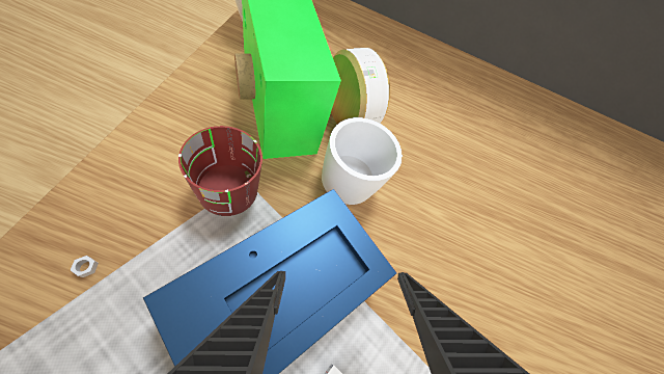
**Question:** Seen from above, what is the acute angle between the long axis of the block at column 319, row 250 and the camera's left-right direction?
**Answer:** 37°

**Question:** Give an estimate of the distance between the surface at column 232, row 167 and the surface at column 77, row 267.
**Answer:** 13.8 cm

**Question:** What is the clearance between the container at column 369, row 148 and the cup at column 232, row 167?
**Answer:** 5.8 cm

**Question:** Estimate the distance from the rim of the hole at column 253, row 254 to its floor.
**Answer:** 0.5 cm

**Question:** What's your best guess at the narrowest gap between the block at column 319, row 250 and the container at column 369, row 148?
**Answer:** 1.8 cm

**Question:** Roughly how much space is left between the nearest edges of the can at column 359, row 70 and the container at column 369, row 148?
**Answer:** 1.0 cm

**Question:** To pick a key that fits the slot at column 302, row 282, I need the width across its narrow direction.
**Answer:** 4.1 cm

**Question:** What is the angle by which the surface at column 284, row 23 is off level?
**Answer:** 0°

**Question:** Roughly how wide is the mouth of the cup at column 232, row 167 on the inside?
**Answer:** 5.8 cm

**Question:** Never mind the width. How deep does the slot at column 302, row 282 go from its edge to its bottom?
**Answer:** 0.8 cm

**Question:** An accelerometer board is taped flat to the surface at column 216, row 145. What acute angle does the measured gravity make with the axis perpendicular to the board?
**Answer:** 86°

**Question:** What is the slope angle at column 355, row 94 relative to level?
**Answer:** 89°

